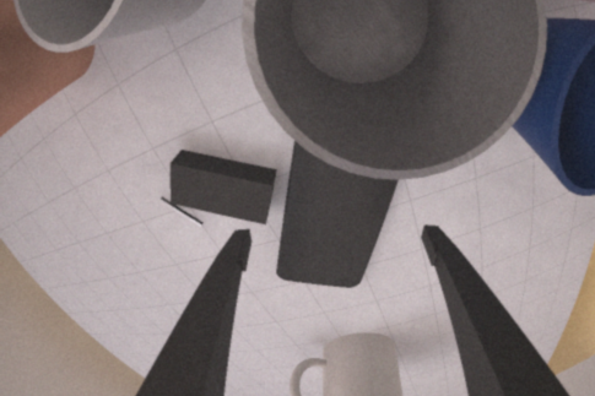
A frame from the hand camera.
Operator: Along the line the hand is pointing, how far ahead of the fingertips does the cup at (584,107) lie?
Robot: 0.9cm
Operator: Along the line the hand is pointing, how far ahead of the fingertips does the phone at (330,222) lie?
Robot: 6.6cm
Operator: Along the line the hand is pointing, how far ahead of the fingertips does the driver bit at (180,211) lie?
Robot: 7.4cm
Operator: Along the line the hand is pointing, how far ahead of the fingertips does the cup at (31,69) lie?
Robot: 1.6cm
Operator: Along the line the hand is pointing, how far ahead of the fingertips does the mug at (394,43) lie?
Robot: 7.3cm
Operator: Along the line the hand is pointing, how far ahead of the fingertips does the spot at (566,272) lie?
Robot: 6.4cm
